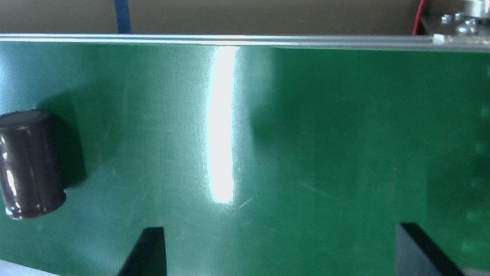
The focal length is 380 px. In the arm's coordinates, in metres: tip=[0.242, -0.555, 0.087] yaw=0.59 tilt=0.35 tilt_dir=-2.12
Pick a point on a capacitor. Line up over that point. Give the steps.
Capacitor: pixel (23, 142)
Going straight down, the gripper lands at: (288, 209)
Error right in the image: about -0.130 m
Error up in the image: about 0.028 m
Image right, in the arm's axes = (cos(yaw), sin(yaw)) = (cos(0.59), sin(0.59)) = (0.831, 0.556)
Image up, in the arm's axes = (-sin(yaw), cos(yaw)) = (-0.556, 0.831)
Move = error right * image right + error up * image up = -0.130 * (0.831, 0.556) + 0.028 * (-0.556, 0.831) = (-0.124, -0.049) m
Goal = tip + move = (0.242, -0.555) + (-0.124, -0.049) = (0.118, -0.604) m
Length of the move = sqrt((-0.124)^2 + (-0.049)^2) = 0.133 m
Lined up before moving (within 0.02 m)? 0.133 >= 0.02, so no
